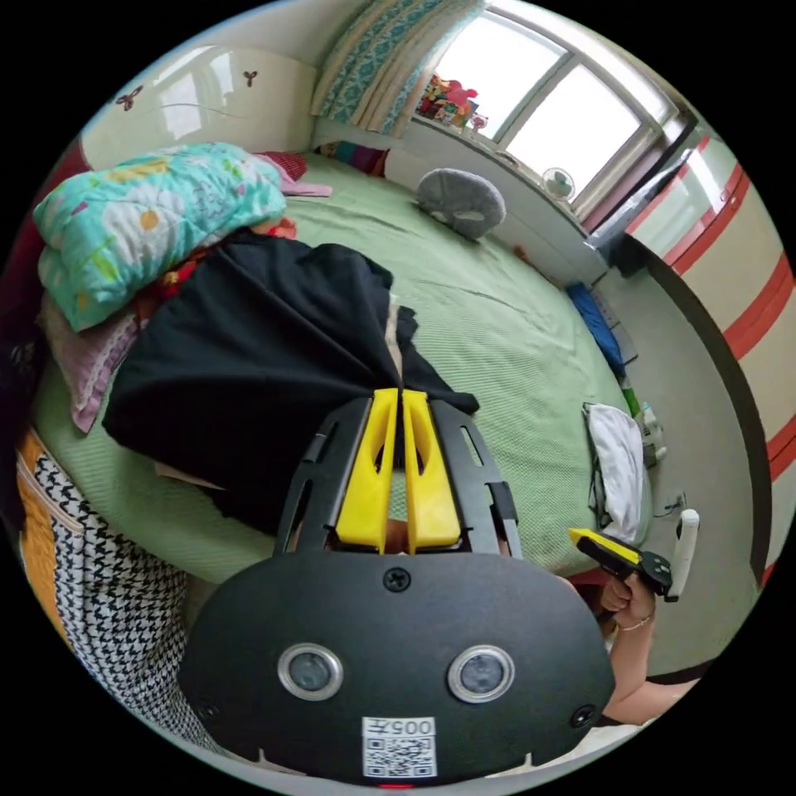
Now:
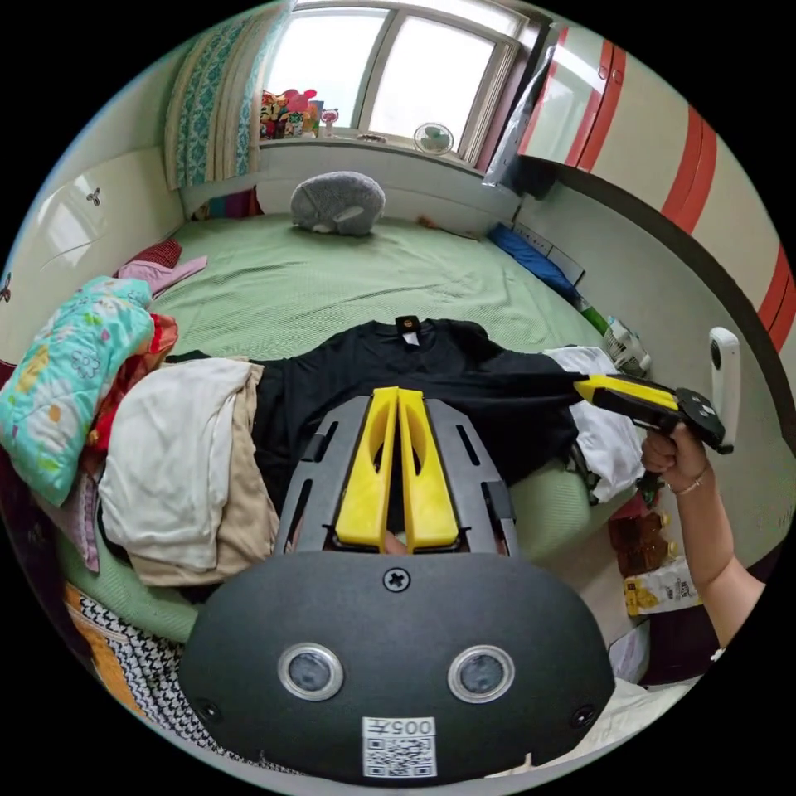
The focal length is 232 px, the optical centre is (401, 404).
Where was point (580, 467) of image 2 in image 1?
[598, 505]
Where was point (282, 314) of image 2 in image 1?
[406, 271]
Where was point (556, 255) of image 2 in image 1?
[619, 332]
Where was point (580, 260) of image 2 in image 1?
[637, 345]
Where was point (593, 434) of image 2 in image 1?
[617, 482]
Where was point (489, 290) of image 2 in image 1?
[562, 336]
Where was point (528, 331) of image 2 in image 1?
[584, 384]
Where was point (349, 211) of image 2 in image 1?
[471, 214]
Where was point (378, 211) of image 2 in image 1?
[494, 226]
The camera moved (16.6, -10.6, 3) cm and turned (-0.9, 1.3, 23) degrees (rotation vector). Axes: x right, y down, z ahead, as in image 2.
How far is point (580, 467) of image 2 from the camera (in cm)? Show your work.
In image 1: (598, 505)
Lens distortion: too large to triangulate
Estimated depth: about 44.5 cm
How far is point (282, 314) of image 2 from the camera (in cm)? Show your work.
In image 1: (406, 271)
Lens distortion: too large to triangulate
Estimated depth: about 52.5 cm
